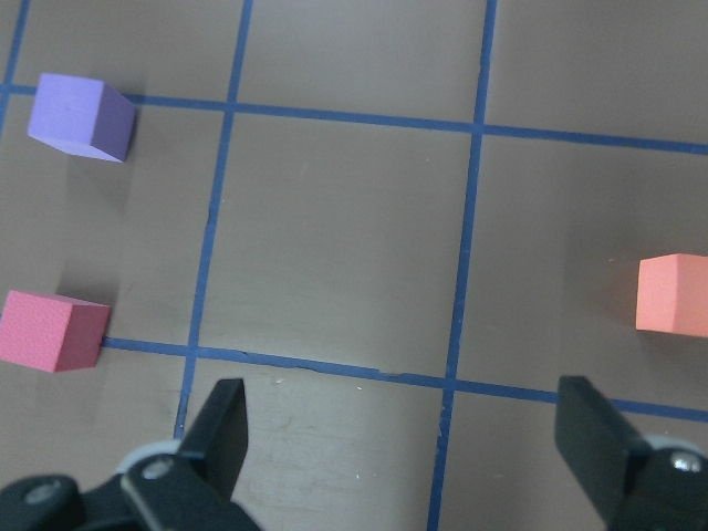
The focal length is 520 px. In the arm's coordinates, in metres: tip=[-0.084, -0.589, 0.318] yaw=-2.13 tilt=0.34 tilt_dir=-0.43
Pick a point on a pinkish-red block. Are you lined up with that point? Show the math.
Pinkish-red block: pixel (50, 332)
Spot straight below the gripper: (400, 351)
Gap right in the image ≈ -0.292 m
Gap up in the image ≈ 0.019 m
Image right, in the arm's axes = (cos(yaw), sin(yaw)) = (cos(-2.13), sin(-2.13)) = (-0.531, -0.848)
Image up, in the arm's axes = (-sin(yaw), cos(yaw)) = (0.848, -0.531)
Move = gap right · image right + gap up · image up = -0.292 · (-0.531, -0.848) + 0.019 · (0.848, -0.531) = (0.171, 0.238) m
Goal = tip + move = (-0.084, -0.589) + (0.171, 0.238) = (0.087, -0.351) m
Distance to move = √(0.171² + 0.238²) = 0.293 m
Lined up (within 0.02 m)? 0.293 ≥ 0.02, so no
